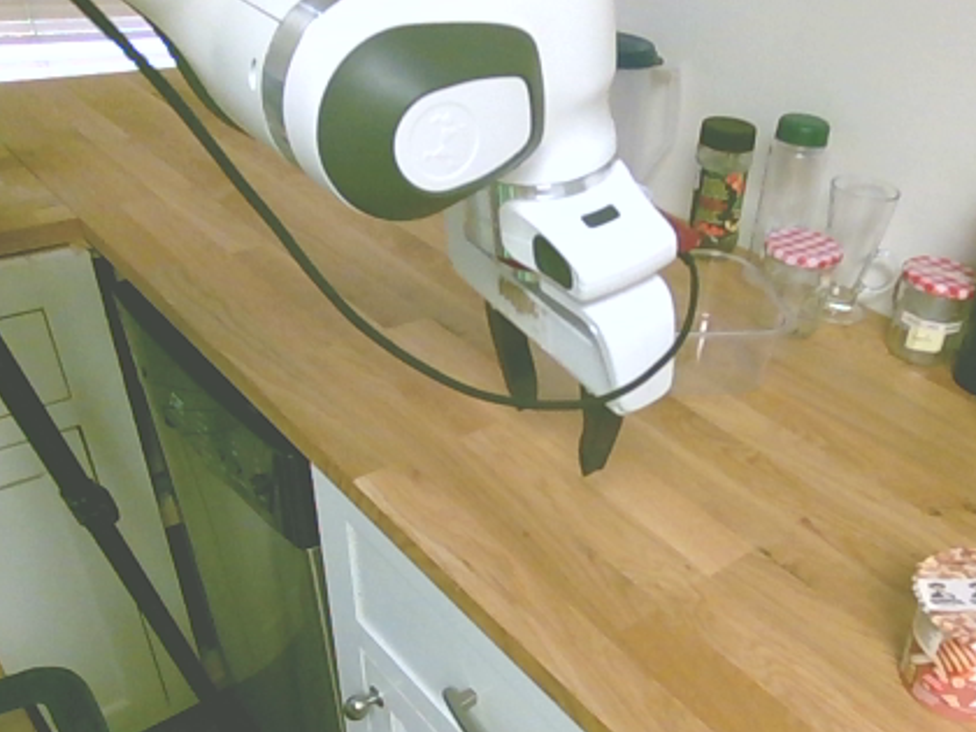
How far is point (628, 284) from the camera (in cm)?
47.7
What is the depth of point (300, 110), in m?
0.38
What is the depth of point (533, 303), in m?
0.55
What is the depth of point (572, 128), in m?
0.46
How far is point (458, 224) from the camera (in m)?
0.59
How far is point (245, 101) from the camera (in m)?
0.42
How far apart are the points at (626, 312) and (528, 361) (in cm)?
17.9
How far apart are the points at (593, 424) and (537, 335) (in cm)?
6.5
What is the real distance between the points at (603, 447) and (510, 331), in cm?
10.3
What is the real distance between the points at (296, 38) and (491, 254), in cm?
20.3
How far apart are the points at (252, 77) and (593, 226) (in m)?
0.17
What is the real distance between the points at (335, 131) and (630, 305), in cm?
17.4
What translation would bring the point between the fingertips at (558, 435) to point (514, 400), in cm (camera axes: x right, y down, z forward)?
-3.3, -2.6, 0.9
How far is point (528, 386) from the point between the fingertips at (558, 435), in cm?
4.4
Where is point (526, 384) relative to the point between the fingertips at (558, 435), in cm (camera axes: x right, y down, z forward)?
-2.4, -3.8, 0.7
